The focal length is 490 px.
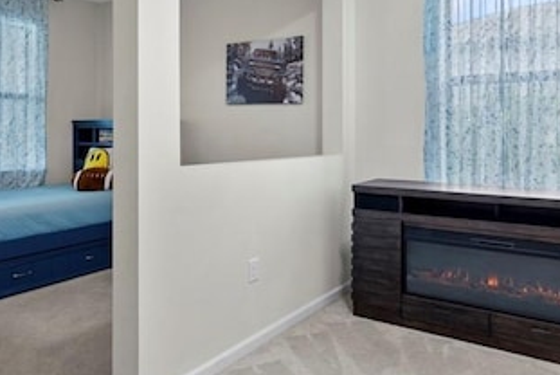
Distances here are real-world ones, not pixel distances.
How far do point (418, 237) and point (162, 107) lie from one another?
1.76 metres

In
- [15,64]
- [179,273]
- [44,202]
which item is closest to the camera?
[179,273]

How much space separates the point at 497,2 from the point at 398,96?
91 cm

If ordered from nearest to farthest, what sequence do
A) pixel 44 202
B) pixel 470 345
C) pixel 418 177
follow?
pixel 470 345, pixel 418 177, pixel 44 202

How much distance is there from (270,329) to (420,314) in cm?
92

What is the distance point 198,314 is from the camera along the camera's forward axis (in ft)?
8.25

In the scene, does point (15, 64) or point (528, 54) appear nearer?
point (528, 54)

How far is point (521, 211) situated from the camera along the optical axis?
2.75m

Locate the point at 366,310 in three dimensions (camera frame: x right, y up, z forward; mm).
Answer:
(581, -793, 3249)

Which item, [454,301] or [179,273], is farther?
[454,301]

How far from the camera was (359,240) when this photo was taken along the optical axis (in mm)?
3235

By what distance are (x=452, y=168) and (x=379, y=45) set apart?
107 centimetres

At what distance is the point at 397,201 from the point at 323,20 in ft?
5.06

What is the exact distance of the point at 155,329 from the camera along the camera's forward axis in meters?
2.28

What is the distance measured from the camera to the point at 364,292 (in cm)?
324

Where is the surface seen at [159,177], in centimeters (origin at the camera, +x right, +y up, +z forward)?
(-53, 5, 222)

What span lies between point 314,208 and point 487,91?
54.8 inches

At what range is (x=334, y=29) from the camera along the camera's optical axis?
11.7 ft

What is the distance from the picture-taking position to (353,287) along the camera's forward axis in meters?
3.28

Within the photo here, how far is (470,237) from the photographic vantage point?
2.84 metres

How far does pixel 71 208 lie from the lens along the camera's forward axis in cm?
433

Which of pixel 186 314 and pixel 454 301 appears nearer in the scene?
pixel 186 314

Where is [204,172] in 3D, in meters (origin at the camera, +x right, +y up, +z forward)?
(-0.37, 0.09, 2.48)
